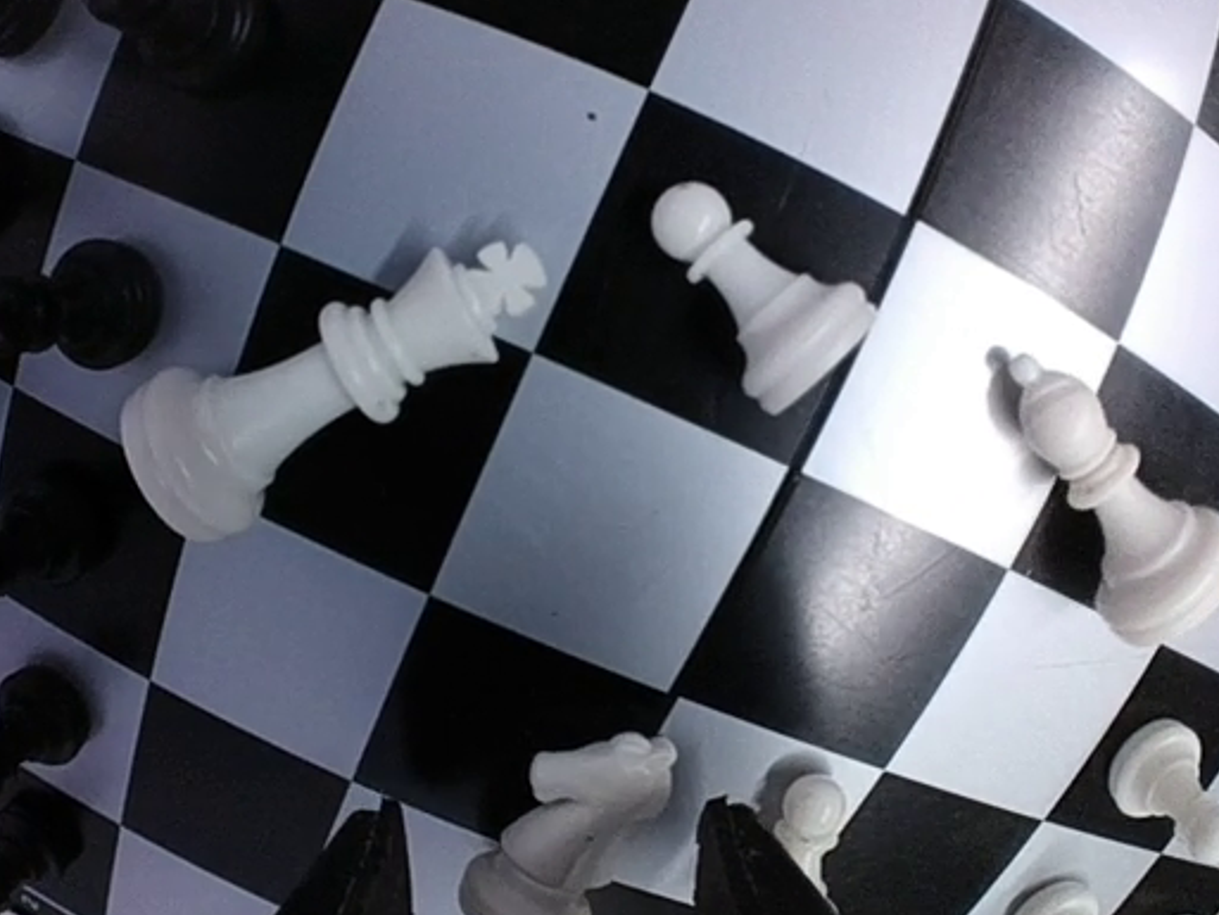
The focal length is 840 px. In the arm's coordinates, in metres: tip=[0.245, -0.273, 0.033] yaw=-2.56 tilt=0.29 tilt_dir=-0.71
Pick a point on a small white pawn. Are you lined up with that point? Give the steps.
Small white pawn: at (1151, 778)
Where the gripper would land: (550, 844)
Error right in the image ≈ 0.085 m
Error up in the image ≈ -0.001 m
Image right, in the arm's axes = (cos(yaw), sin(yaw)) = (cos(-2.56), sin(-2.56)) = (-0.836, -0.549)
Image up, in the arm's axes = (-sin(yaw), cos(yaw)) = (0.549, -0.836)
Move = error right * image right + error up * image up = 0.085 * (-0.836, -0.549) + (-0.001) * (0.549, -0.836) = (-0.072, -0.046) m
Goal = tip + move = (0.245, -0.273) + (-0.072, -0.046) = (0.173, -0.319) m
Distance to move = sqrt((-0.072)^2 + (-0.046)^2) = 0.085 m
Lined up (within 0.02 m)? 0.085 >= 0.02, so no
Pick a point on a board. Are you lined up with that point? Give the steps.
Board: at (989, 93)
Where the gripper would land: (550, 844)
Error right in the image ≈ 0.052 m
Error up in the image ≈ 0.088 m
Image right, in the arm's axes = (cos(yaw), sin(yaw)) = (cos(-2.56), sin(-2.56)) = (-0.836, -0.549)
Image up, in the arm's axes = (-sin(yaw), cos(yaw)) = (0.549, -0.836)
Move = error right * image right + error up * image up = 0.052 * (-0.836, -0.549) + 0.088 * (0.549, -0.836) = (0.005, -0.102) m
Goal = tip + move = (0.245, -0.273) + (0.005, -0.102) = (0.250, -0.375) m
Distance to move = sqrt(0.005^2 + (-0.102)^2) = 0.102 m
Lined up (within 0.02 m)? 0.102 >= 0.02, so no
